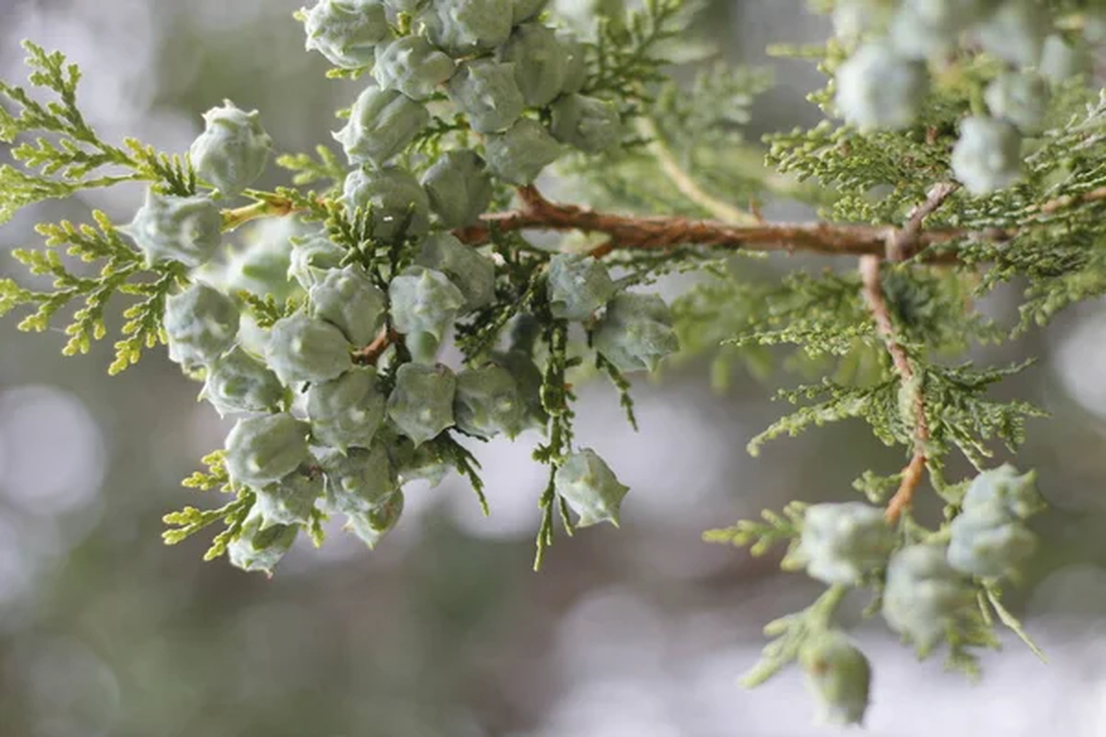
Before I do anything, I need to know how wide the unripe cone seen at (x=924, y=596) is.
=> 1.4 cm
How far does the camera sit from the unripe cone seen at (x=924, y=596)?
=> 23.2 cm
